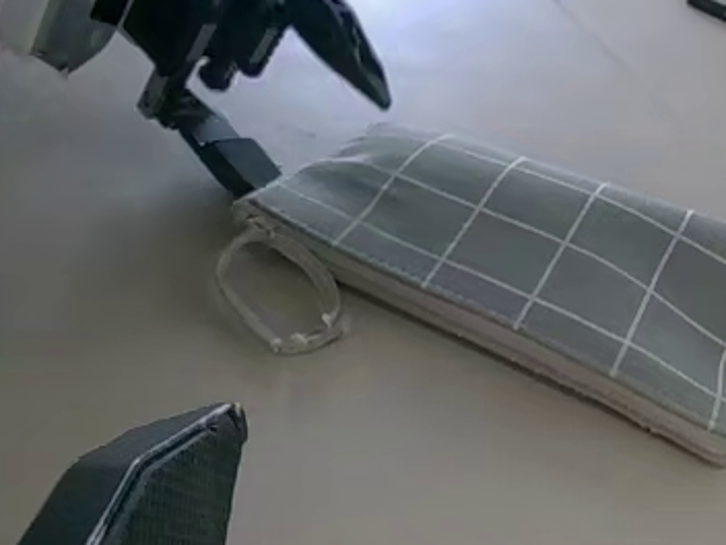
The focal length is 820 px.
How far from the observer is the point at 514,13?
646mm

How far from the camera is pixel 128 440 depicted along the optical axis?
3.37 inches

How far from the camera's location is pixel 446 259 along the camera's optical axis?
343 millimetres

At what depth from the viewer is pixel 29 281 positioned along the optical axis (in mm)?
324

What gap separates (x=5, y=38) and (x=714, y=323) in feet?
1.006

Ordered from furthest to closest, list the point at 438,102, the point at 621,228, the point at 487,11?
1. the point at 487,11
2. the point at 438,102
3. the point at 621,228

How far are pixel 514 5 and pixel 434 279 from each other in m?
0.405

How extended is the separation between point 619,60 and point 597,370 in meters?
0.376

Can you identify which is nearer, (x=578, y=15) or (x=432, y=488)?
(x=432, y=488)

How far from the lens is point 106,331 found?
30.8 cm

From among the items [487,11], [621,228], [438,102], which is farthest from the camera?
[487,11]

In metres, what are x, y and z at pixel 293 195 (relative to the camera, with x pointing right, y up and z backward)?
(-0.029, 0.033, -0.365)

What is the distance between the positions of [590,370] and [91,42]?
0.237 metres

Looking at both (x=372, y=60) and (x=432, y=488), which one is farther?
(x=372, y=60)

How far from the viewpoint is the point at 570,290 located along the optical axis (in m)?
0.330

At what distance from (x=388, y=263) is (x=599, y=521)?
13.4 centimetres

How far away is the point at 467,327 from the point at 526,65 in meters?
0.305

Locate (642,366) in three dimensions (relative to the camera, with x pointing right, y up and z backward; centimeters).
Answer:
(10.9, -3.6, -30.7)

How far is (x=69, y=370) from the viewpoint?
29.1 cm

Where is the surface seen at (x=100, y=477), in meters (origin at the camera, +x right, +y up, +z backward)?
(-0.024, -0.019, -0.076)

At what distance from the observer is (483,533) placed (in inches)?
10.08

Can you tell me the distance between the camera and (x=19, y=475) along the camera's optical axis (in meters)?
0.253
